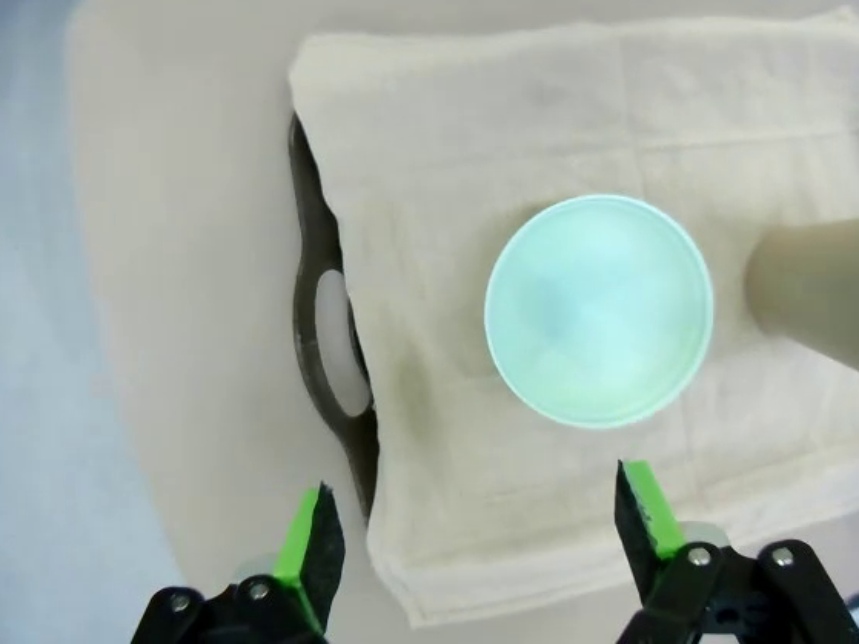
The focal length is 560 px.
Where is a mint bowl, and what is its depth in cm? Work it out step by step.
Position in the image: (598, 311)
Edges: (598, 194), (598, 428)
Apparent size = 428 - 194 = 234 px
True size: about 11.6 cm
Depth = focal length * true size / apparent size = 560 * 11.6 / 234 = 27.8 cm
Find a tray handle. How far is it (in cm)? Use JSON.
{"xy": [326, 351], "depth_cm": 31.8}
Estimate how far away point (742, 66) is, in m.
0.289
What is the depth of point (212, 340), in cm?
32.9
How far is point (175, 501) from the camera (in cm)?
34.0
